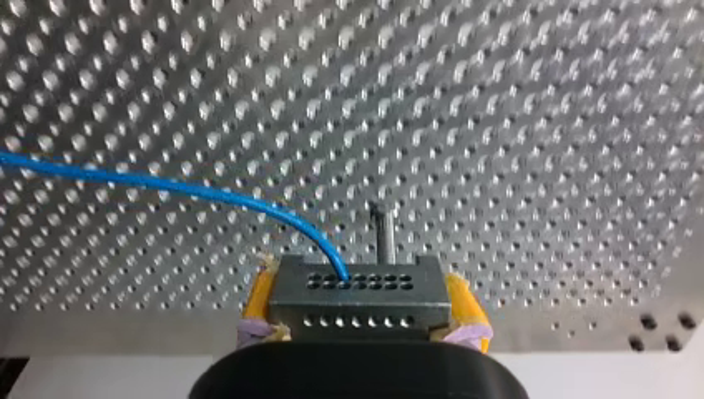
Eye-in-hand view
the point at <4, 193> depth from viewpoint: 322 millimetres
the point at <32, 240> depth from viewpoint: 349 millimetres
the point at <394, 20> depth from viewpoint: 248 millimetres
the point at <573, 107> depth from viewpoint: 276 millimetres
